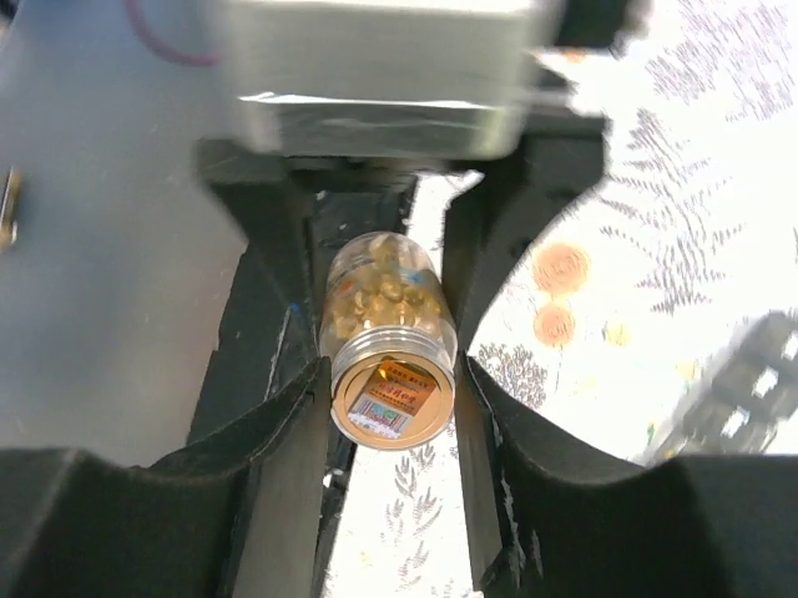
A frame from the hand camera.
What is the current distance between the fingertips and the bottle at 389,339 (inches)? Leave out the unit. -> 0.3
